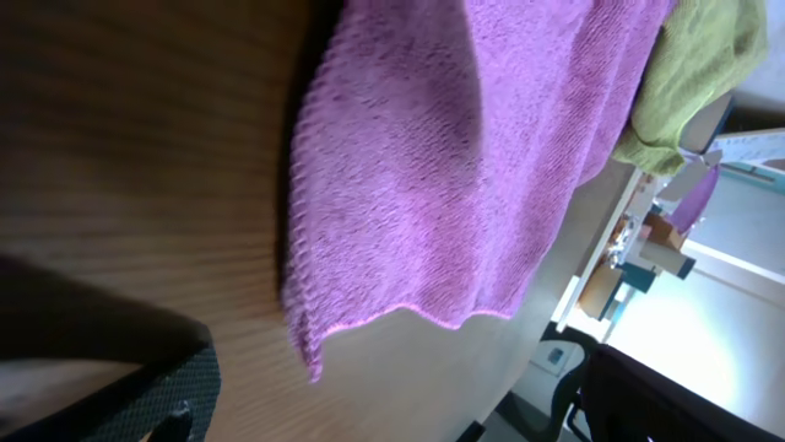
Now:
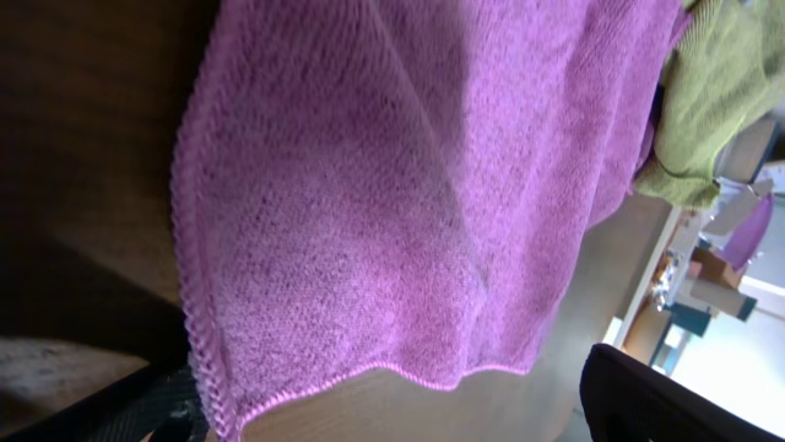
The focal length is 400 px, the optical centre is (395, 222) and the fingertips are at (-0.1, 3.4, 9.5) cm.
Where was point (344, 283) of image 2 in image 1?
[393, 231]
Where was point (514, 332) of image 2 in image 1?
[505, 281]
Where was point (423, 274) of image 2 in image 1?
[457, 225]
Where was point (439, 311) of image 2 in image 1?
[463, 258]
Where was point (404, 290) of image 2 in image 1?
[435, 239]
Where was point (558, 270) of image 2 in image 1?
[547, 227]
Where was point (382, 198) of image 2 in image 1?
[437, 157]
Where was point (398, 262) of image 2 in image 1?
[437, 213]
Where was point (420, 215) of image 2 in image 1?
[465, 173]
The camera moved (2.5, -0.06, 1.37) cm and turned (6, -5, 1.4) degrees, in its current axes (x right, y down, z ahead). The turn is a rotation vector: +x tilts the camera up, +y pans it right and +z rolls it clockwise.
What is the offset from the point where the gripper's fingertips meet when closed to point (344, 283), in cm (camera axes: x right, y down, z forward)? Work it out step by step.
Match in image 1: (393, 231)
Lens distortion: small
With the camera's turn undone = (393, 231) rotated by (-6, 5, -1.4) degrees = (429, 273)
Disparity in x = 429 - 344 = 85 px
Pixels from centre = 429 - 395 = 34 px
Depth = (focal length * move right - pixels from centre * move ahead) / disparity = (400 * 2.5 - 34 * 1.37) / 85 = (1000 - 46.58) / 85 = 953.42 / 85 = 11.2 cm
Right of the camera = (x - centre x) * depth / focal length = (344 - 395) * 11.2 / 400 = -1.4 cm
Down from the camera = (y - centre y) * depth / focal length = (283 - 222) * 11.2 / 400 = 1.7 cm
Offset = (right, down, depth) - fingertips = (-1.4, 1.7, 11.2) - (-0.1, 3.4, 9.5) = (-1.3, -1.7, 1.7) cm
Between the fingers? no
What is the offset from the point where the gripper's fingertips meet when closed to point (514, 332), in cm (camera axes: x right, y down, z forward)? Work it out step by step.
Match in image 1: (505, 281)
Lens distortion: small
With the camera's turn undone = (505, 281) rotated by (-6, 5, -1.4) degrees = (548, 324)
Disparity in x = 548 - 514 = 34 px
Pixels from centre = 548 - 395 = 153 px
Depth = (focal length * move right - pixels from centre * move ahead) / disparity = (400 * 2.5 - 153 * 1.37) / 34 = (1000 - 209.61) / 34 = 790.39 / 34 = 23.2 cm
Right of the camera = (x - centre x) * depth / focal length = (514 - 395) * 23.2 / 400 = 6.9 cm
Down from the camera = (y - centre y) * depth / focal length = (332 - 222) * 23.2 / 400 = 6.4 cm
Offset = (right, down, depth) - fingertips = (6.9, 6.4, 23.2) - (-0.1, 3.4, 9.5) = (7.0, 3.0, 13.7) cm
Between the fingers? no
